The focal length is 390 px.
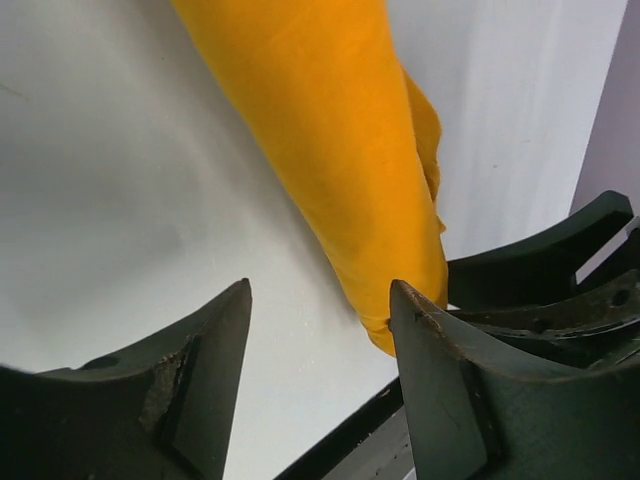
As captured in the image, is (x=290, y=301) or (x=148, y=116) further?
(x=290, y=301)

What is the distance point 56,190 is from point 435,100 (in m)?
0.22

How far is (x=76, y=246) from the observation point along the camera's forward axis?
0.13 m

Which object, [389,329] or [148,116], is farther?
[389,329]

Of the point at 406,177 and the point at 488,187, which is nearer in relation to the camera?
the point at 406,177

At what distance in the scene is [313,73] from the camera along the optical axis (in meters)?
0.13

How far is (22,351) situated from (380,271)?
144 mm

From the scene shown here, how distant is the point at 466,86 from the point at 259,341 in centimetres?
22.0

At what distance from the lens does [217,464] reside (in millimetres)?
106

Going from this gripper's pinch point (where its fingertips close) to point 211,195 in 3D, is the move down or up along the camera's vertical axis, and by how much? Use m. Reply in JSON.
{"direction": "up", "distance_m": 0.036}

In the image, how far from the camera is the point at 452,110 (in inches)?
10.65

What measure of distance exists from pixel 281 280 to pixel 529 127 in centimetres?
31.0

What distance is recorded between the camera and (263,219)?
17.9 cm

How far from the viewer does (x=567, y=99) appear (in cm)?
42.2

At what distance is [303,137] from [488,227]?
29.6 centimetres

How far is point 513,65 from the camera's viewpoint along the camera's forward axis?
31.2 cm

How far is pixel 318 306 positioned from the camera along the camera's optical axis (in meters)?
0.23

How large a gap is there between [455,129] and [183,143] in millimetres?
207

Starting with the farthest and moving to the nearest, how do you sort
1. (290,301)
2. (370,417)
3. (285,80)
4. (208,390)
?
(370,417) > (290,301) > (285,80) > (208,390)

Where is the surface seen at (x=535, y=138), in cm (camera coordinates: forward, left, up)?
(39.3, -21.7, 10.3)

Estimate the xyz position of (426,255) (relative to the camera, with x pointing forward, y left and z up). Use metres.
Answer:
(0.197, -0.053, -0.007)

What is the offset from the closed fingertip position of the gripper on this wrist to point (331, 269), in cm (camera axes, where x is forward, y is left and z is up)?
(7.6, -0.8, 0.1)

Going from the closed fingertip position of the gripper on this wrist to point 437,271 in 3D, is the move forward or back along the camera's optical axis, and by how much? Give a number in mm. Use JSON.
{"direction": "forward", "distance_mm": 60}

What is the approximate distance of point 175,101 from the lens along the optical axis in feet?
0.45

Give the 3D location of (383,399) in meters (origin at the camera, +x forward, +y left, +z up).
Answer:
(0.333, -0.053, -0.136)

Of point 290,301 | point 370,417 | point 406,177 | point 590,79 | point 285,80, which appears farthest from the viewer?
point 590,79

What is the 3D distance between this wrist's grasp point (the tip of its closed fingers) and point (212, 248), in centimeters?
4.9
